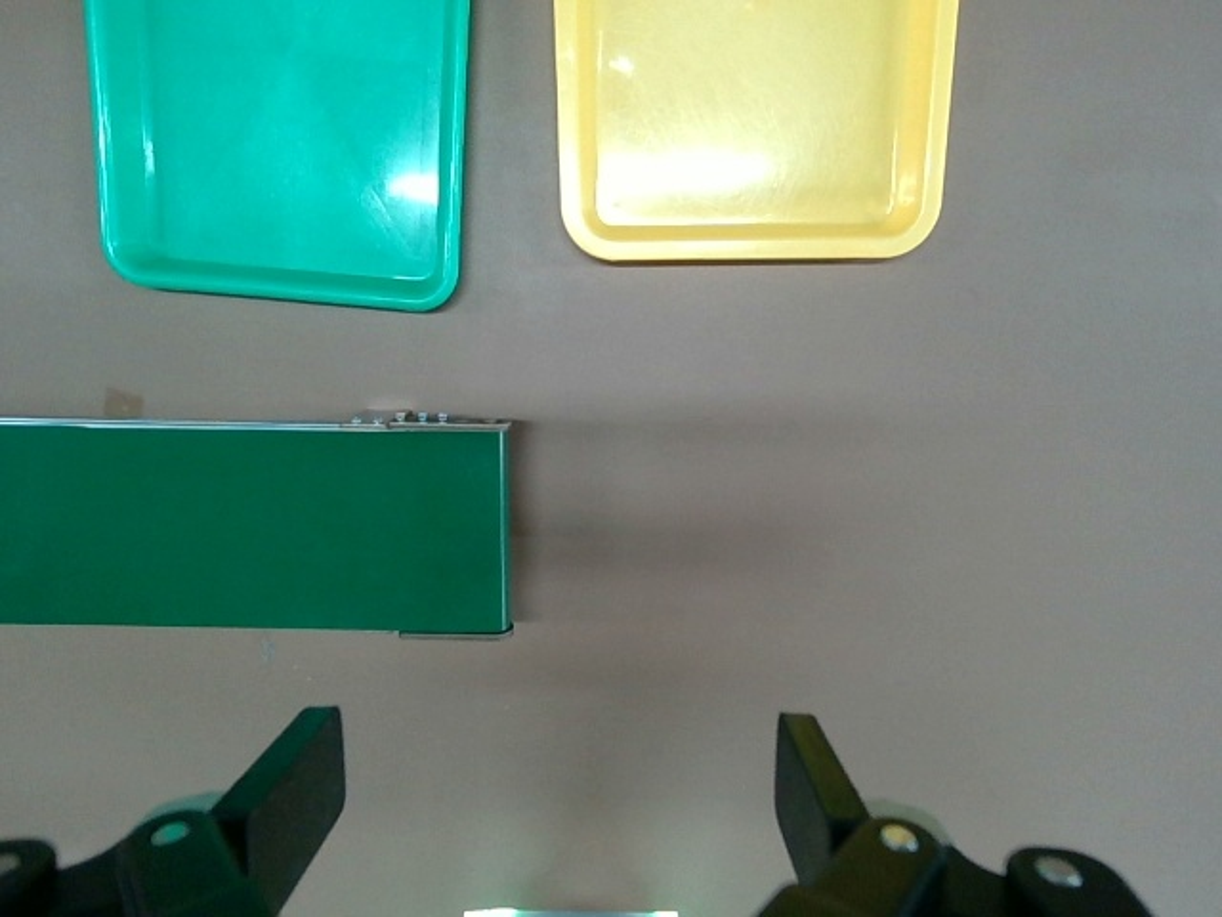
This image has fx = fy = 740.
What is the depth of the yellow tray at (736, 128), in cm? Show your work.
Physical span ≈ 26.6 cm
Edges: (560, 130), (946, 130)
Span in the image = 946 - 560 = 386 px
Distance from the camera = focal length · physical span / span in the image = 740 · 26.6 / 386 = 51.0 cm
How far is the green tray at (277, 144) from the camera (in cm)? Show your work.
Physical span ≈ 25.3 cm
Edges: (96, 155), (461, 155)
Span in the image = 461 - 96 = 365 px
Distance from the camera = focal length · physical span / span in the image = 740 · 25.3 / 365 = 51.3 cm
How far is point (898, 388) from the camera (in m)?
0.57
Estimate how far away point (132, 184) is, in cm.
52.2
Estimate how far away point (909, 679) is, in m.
0.62
